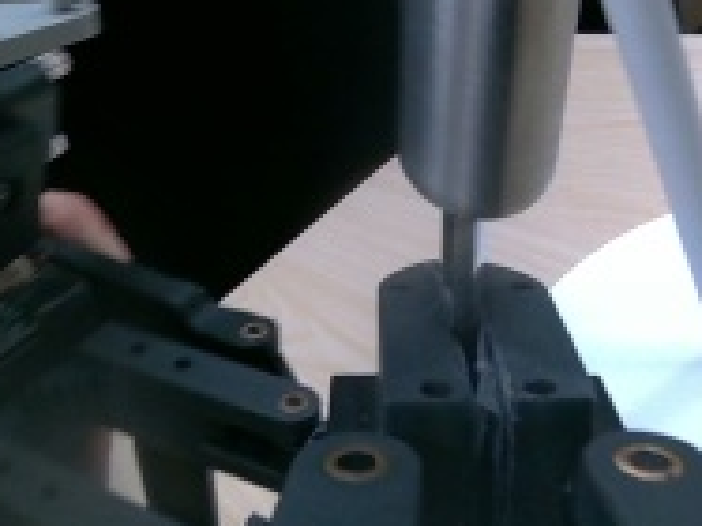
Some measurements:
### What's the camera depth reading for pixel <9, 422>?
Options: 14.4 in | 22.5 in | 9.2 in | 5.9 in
5.9 in

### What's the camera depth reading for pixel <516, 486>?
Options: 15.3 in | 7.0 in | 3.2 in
3.2 in

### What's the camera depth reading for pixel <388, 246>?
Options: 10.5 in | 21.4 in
21.4 in

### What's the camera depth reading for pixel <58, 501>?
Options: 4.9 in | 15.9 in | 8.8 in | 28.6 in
4.9 in

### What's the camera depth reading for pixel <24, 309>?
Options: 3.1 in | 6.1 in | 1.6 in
6.1 in

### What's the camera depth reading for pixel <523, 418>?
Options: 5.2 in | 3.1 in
3.1 in

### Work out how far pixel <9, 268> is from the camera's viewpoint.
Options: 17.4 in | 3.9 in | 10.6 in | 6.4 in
6.4 in

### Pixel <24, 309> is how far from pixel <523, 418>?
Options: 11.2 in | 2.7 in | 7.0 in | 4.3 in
4.3 in

